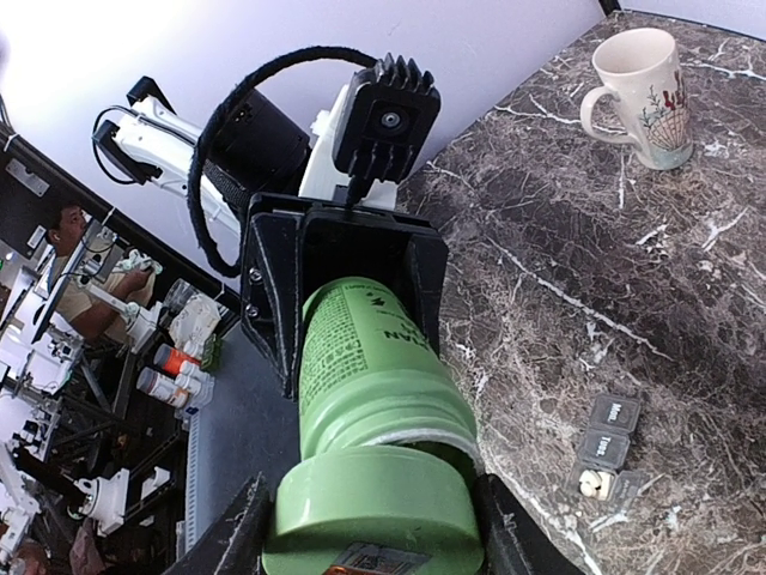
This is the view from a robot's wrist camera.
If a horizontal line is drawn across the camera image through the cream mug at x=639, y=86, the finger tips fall below it.
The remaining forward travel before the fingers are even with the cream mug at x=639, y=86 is 28.6 cm.
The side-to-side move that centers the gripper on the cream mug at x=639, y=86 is 24.9 cm to the right.
